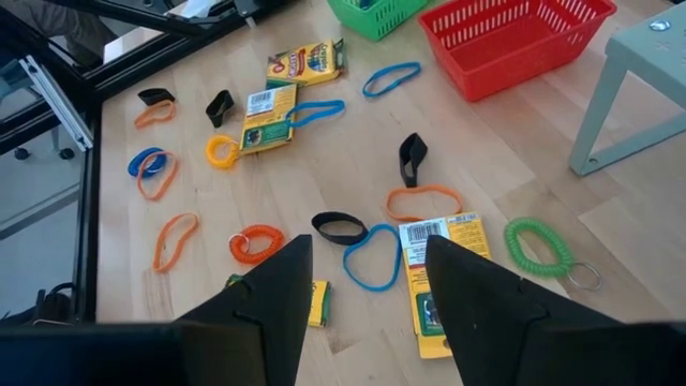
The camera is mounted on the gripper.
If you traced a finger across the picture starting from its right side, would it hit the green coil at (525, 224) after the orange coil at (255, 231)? No
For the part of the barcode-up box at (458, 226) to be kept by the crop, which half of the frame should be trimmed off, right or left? Left
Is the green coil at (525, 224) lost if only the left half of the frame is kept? Yes
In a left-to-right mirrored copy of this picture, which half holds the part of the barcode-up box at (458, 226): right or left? Left
